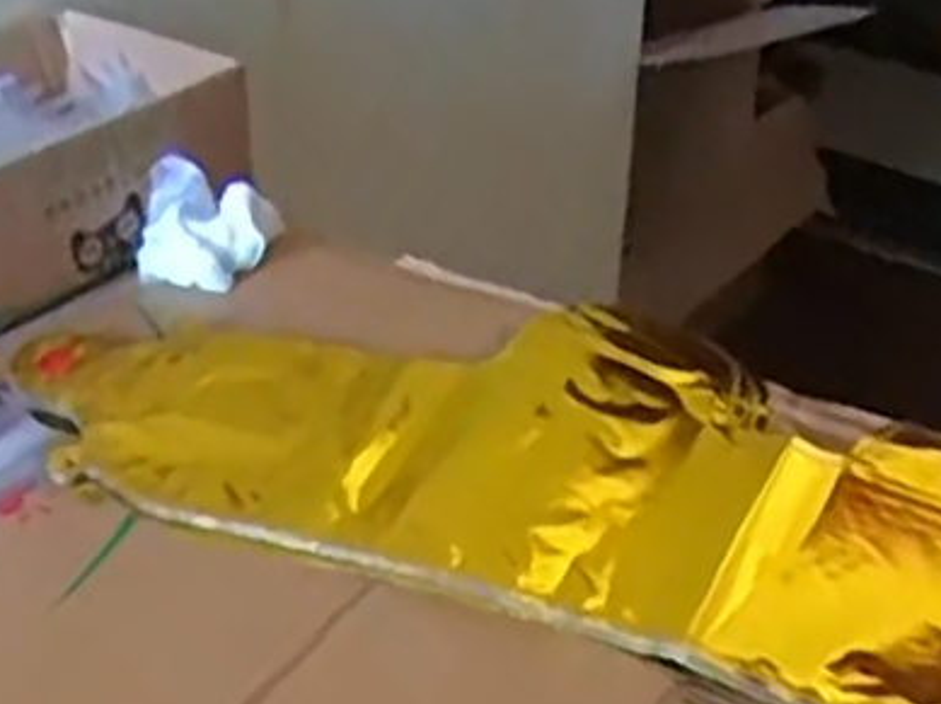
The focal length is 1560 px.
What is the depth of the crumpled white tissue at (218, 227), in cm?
68.1
